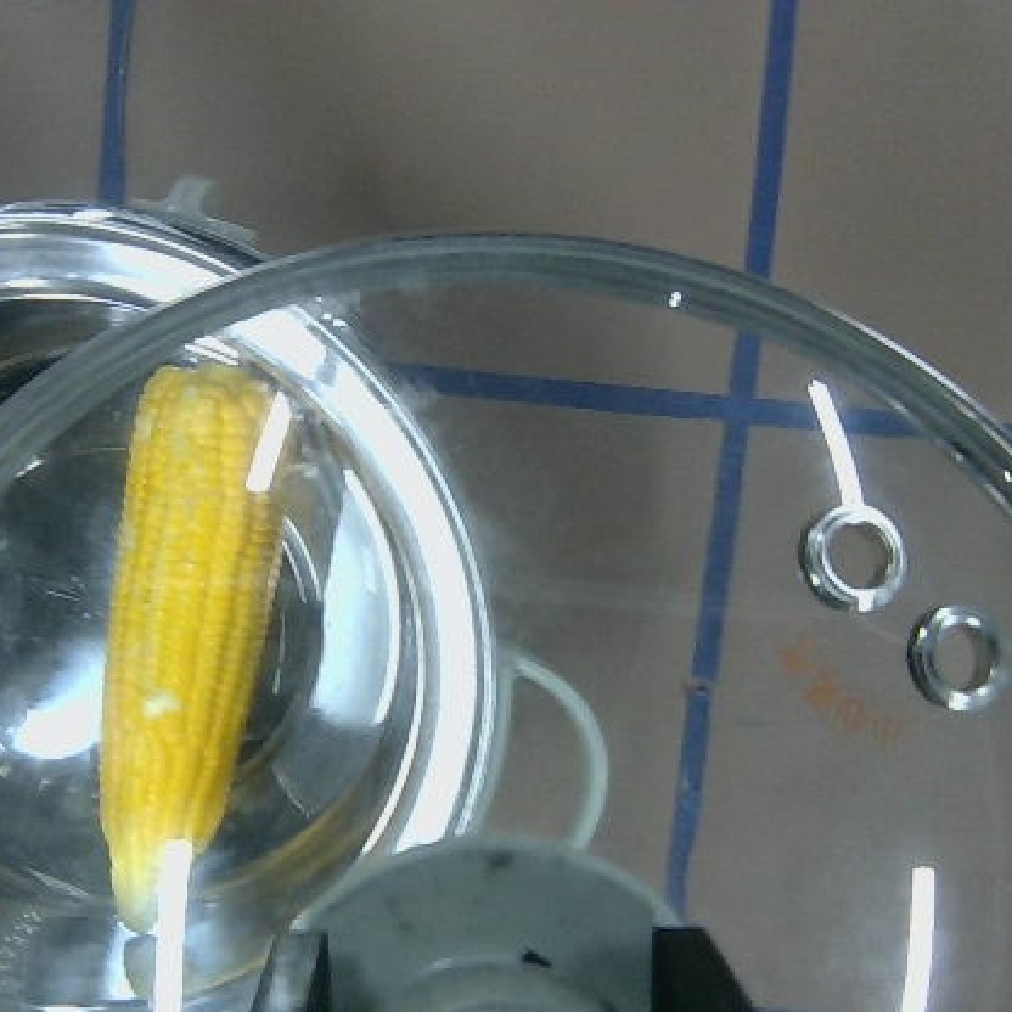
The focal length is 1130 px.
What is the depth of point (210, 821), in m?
0.356
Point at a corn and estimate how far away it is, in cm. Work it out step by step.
Position in the image: (200, 509)
Edge pixels: (168, 838), (218, 366)
Size in the image = √((218 − 168)² + (838 − 366)²) = 475 px
True size ≈ 14.4 cm
Depth = focal length × true size ÷ size in the image = 1130 × 14.4 ÷ 475 = 34.3 cm
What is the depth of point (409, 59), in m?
0.406
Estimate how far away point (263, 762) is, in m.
0.377
